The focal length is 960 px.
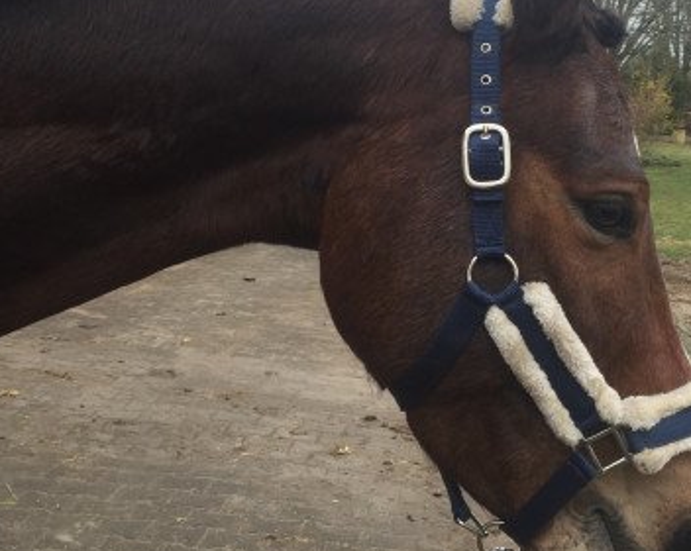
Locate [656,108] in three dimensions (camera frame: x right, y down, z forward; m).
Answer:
(9.56, -5.11, 28.75)

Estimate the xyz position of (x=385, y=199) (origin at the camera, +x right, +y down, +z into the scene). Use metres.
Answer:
(0.07, -0.13, 1.64)

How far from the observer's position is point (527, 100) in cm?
162

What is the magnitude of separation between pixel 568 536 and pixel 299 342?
258 inches

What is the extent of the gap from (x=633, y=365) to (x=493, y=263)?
0.32 metres

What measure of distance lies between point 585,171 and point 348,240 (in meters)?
0.43

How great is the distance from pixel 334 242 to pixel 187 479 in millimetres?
3823

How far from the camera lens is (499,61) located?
64.0 inches

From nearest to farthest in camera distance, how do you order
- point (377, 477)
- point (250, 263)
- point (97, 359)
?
point (377, 477) → point (97, 359) → point (250, 263)

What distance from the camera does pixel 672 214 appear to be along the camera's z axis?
56.4 feet

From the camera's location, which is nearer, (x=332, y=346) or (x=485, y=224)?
(x=485, y=224)

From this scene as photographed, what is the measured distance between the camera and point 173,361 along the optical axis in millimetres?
7376

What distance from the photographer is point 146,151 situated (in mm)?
1696

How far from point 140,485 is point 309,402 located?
1732 millimetres

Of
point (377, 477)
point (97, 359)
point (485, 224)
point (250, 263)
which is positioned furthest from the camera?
point (250, 263)

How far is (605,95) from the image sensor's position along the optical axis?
1659 millimetres

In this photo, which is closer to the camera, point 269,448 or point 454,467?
point 454,467

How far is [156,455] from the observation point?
18.2ft

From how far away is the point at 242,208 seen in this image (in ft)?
5.85

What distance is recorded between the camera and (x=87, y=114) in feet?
5.46

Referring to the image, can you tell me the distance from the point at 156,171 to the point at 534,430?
0.81 m

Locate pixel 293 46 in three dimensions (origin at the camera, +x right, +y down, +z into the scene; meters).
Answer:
(-0.09, -0.41, 1.70)

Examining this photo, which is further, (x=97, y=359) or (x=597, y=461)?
(x=97, y=359)
